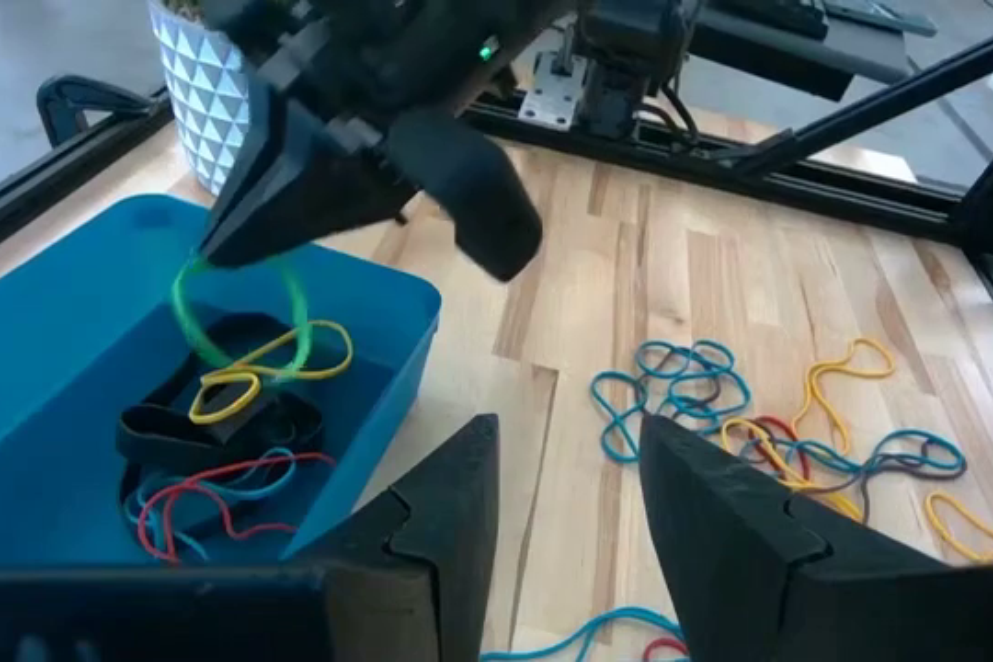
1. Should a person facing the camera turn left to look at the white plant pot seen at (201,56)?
no
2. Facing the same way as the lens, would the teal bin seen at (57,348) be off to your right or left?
left
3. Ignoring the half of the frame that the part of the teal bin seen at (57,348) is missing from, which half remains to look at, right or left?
left
